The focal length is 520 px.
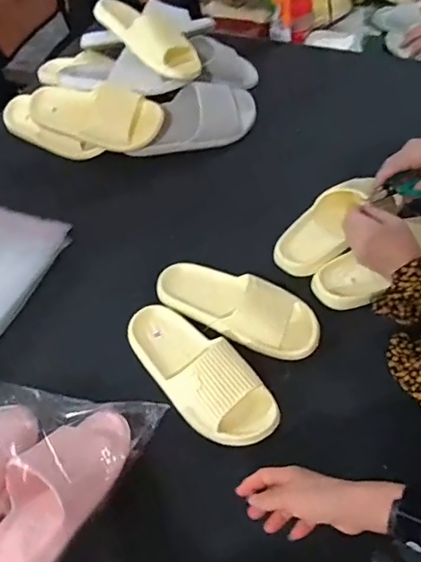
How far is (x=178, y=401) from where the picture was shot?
2.203ft

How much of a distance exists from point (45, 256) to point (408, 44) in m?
1.062

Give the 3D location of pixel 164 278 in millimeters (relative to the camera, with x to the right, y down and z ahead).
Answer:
(-69, -4, 767)

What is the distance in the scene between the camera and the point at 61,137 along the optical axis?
97.8cm

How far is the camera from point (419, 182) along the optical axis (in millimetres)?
801

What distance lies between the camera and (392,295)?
667 mm

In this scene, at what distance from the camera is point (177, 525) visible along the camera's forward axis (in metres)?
0.569

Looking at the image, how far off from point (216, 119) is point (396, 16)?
753mm

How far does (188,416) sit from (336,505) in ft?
0.768

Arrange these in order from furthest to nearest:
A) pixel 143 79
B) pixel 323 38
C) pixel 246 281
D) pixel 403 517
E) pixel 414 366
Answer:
pixel 323 38, pixel 143 79, pixel 246 281, pixel 414 366, pixel 403 517

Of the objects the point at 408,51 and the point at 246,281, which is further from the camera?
the point at 408,51

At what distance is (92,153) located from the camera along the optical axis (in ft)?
3.217

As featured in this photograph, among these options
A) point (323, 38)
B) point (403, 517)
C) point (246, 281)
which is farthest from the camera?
point (323, 38)

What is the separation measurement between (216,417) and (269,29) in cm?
100.9

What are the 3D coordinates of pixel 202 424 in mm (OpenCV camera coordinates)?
(-10, 181, 646)

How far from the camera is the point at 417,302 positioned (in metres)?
0.650

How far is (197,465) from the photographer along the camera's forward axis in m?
0.619

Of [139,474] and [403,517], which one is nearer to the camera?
[403,517]

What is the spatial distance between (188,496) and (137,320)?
0.259 m

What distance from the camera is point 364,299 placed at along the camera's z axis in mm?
757

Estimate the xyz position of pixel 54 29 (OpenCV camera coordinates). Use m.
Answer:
(-0.723, -1.158, 2.404)

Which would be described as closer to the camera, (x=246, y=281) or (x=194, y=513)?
(x=194, y=513)

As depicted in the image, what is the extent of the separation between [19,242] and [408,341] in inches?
23.99
